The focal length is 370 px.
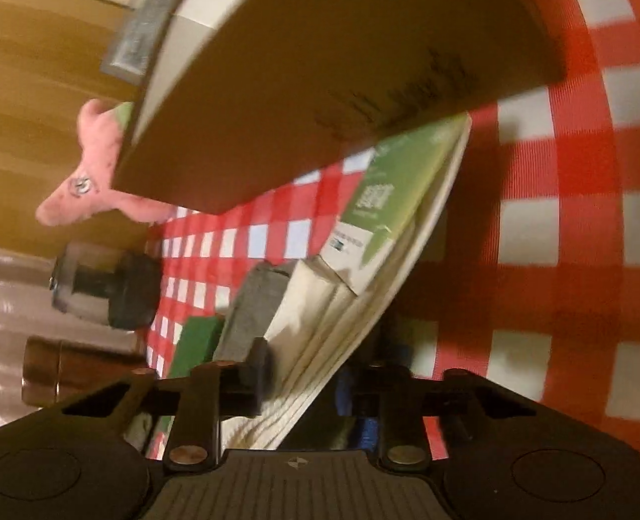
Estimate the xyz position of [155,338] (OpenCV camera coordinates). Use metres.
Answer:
(-0.232, 0.112, 0.485)

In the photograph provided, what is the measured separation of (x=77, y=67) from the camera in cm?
49.0

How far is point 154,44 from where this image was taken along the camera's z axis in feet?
1.50

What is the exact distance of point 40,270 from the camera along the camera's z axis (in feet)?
3.66

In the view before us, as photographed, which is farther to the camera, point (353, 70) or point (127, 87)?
point (127, 87)

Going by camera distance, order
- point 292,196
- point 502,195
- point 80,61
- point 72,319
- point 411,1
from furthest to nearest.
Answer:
point 72,319, point 80,61, point 292,196, point 502,195, point 411,1

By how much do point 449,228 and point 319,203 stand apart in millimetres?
103

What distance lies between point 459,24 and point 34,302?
149.4 cm

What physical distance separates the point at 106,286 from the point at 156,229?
14.1 cm

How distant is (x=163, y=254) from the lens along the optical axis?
0.51 meters

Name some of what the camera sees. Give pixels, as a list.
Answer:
- green header (402, 193)

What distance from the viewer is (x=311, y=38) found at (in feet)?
0.40

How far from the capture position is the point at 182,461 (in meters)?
0.05

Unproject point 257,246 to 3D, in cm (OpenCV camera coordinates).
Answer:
(-5.1, -1.1, 30.3)

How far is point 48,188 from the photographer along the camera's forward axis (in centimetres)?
48.3

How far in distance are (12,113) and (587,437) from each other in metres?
0.73

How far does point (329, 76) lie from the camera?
146mm

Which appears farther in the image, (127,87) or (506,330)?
(127,87)
